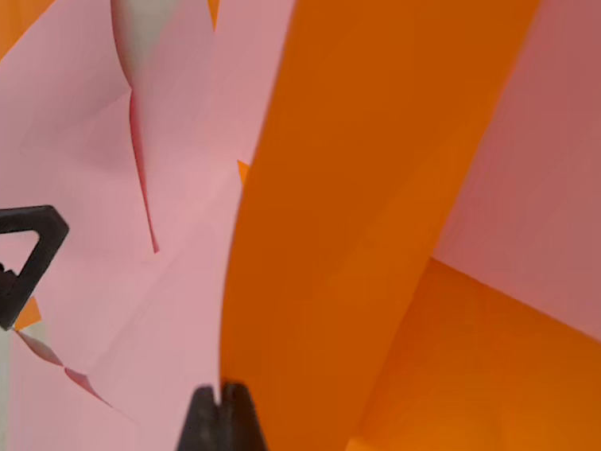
Would you say the spot at column 230, row 62 sits under 0.1 m away from the camera? Write 1 for yes and 0 for no.
Answer: 0
Which one's further back, the spot at column 177, row 334 or the spot at column 503, row 359? Answer in a sentence.
Answer: The spot at column 177, row 334 is the more distant one.
does the camera sit more than 0.4 m from the spot at column 203, row 13
Write 1 for yes and 0 for no.
Answer: 0
Estimate depth: the spot at column 178, row 141. Tell me briefly.
Answer: Somewhere near 0.301 m.
Estimate depth: the spot at column 141, row 328. Answer in a sentence.
Answer: It's roughly 0.341 m from the lens.
How far is the spot at column 503, row 359 located from the spot at column 178, row 141? Answer in a sentence.
Answer: The distance is about 0.191 m.
If I'm looking through this camera, how far away is the spot at column 167, row 440? Tell me briefly.
Answer: 0.333 m or so.
